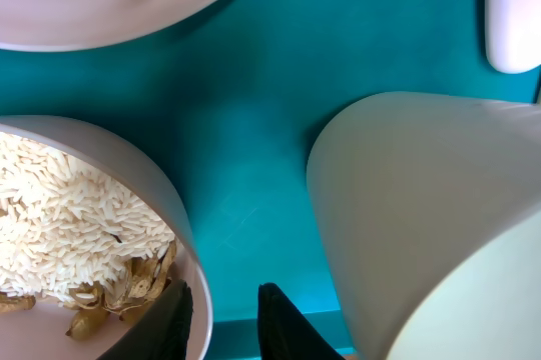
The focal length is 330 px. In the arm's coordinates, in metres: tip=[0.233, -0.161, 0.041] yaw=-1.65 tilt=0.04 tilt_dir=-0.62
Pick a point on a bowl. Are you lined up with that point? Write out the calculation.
Bowl: pixel (18, 335)
Where the gripper would land: (221, 214)
Error right in the picture ≈ -0.087 m
Error up in the picture ≈ -0.048 m
Picture right, in the arm's axes = (cos(yaw), sin(yaw)) = (cos(-1.65), sin(-1.65)) = (-0.079, -0.997)
Picture up, in the arm's axes = (-sin(yaw), cos(yaw)) = (0.997, -0.079)
Move = error right * picture right + error up * picture up = -0.087 * (-0.079, -0.997) + (-0.048) * (0.997, -0.079) = (-0.041, 0.091) m
Target = tip + move = (0.233, -0.161) + (-0.041, 0.091) = (0.192, -0.070) m
Distance to move = sqrt((-0.041)^2 + 0.091^2) = 0.100 m
Lined up (within 0.02 m)? 0.100 >= 0.02, so no
